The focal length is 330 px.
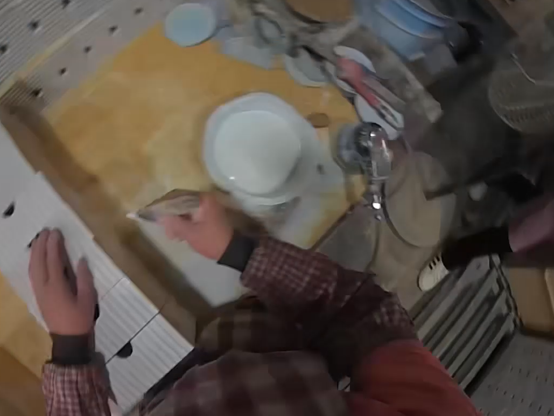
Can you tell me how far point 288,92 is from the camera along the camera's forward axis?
2.148ft

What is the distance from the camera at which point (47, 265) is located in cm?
32.4

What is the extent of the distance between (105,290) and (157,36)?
19.36 inches

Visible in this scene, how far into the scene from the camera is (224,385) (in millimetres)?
266

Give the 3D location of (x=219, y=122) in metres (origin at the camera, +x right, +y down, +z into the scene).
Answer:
(-0.097, -0.151, 0.563)

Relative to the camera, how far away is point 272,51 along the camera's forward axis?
0.643 meters

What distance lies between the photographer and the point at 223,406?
24.0 cm

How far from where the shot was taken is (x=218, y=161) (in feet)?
1.892

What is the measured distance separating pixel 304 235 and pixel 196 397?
1.338ft

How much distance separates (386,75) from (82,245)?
0.733 m

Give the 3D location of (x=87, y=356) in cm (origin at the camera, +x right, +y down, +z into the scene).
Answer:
(-23.1, 18.5, 33.3)

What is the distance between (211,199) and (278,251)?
0.096m

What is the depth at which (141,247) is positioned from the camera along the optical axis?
523 millimetres

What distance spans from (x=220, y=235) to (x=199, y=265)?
25.6cm

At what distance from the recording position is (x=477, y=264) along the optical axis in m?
1.357

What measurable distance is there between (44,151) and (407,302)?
144.1 cm

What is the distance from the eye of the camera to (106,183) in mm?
547

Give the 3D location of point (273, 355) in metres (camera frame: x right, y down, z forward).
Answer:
(0.000, 0.145, 0.306)
